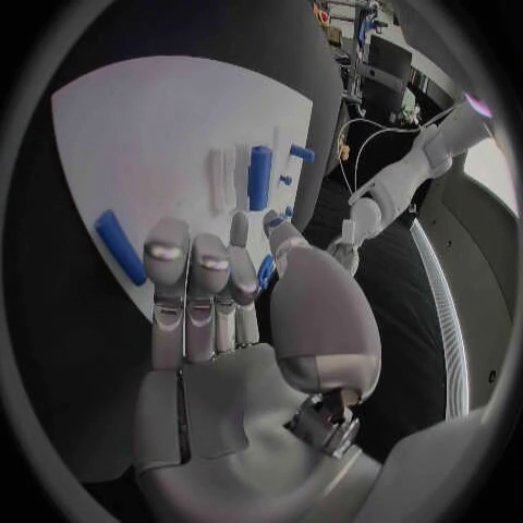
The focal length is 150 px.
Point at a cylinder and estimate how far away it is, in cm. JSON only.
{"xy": [258, 178], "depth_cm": 15.0}
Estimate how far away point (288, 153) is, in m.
0.231
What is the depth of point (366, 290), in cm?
99.6
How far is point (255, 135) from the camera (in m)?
0.152
